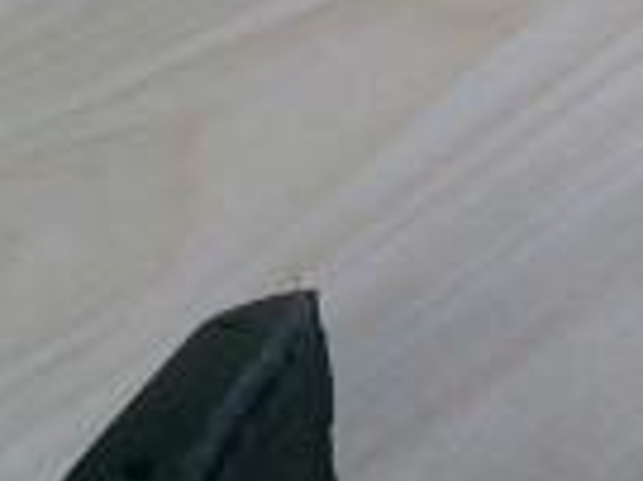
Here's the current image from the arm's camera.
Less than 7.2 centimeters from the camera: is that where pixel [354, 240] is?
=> Nope.
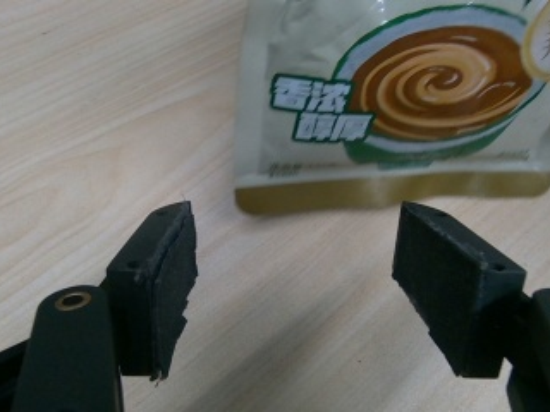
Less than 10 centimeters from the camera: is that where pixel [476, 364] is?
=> Yep.
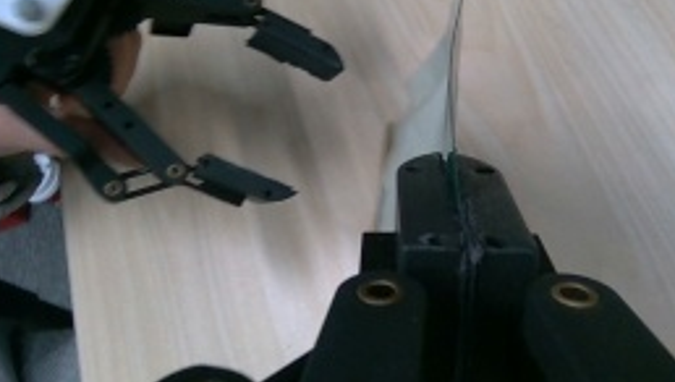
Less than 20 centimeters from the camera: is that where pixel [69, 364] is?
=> Nope.
